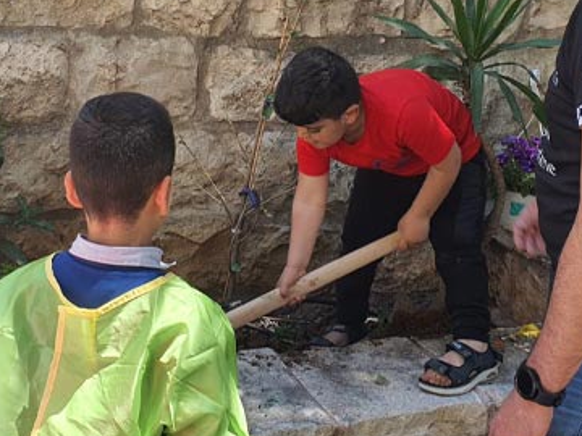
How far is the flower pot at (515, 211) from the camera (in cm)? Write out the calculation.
Opposite edges: (530, 195), (506, 231)
Real span ≈ 15.5 cm
Span in the image = √((530 - 506)² + (231 - 195)²) = 43 px
Focal length ≈ 920 px
Distance from the camera = focal length · real span / span in the image = 920 · 15.5 / 43 = 331.6 cm
